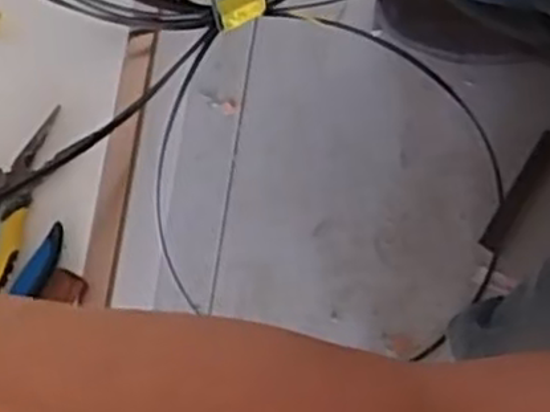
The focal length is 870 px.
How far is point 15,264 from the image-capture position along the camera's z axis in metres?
0.556

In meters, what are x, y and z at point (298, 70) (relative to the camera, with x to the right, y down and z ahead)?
(0.022, -0.125, 0.802)

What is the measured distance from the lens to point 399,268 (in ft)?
2.498

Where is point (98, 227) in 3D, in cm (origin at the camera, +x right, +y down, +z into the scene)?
(-11.9, 1.4, 58.2)

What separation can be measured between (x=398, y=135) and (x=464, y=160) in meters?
0.062

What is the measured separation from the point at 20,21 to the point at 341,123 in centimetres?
30.6

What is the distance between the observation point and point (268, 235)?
77.1 cm

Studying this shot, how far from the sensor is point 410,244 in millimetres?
765

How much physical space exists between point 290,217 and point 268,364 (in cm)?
48.5

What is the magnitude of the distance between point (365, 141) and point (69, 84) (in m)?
0.296

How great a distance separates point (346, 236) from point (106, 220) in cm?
25.3

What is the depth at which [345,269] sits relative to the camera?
764mm

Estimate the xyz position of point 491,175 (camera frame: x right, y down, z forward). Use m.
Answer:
(0.189, -0.027, 0.771)

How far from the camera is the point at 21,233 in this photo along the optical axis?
1.847 feet

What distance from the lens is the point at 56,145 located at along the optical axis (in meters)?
0.581

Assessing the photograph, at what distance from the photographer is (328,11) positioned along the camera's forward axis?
68.3 centimetres

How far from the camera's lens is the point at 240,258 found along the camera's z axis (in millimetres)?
765

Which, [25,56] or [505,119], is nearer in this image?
[25,56]

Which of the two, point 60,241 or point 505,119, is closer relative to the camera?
point 60,241

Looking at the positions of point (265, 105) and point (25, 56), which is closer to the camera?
point (25, 56)

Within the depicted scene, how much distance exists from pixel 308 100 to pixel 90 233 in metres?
0.294
